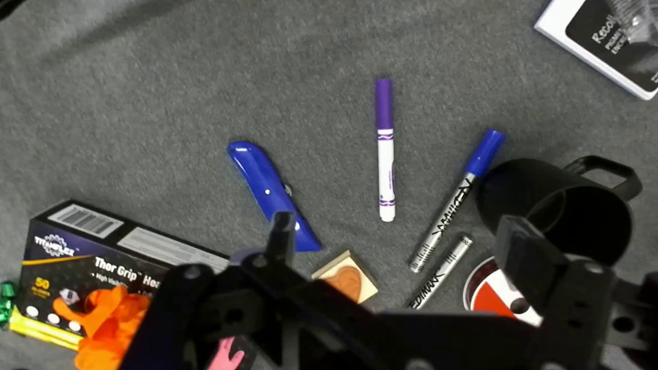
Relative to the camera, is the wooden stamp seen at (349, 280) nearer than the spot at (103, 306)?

No.

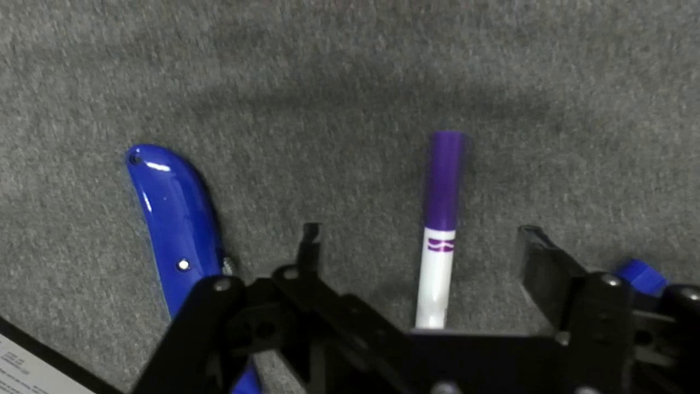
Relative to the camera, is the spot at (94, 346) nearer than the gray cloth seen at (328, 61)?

No.

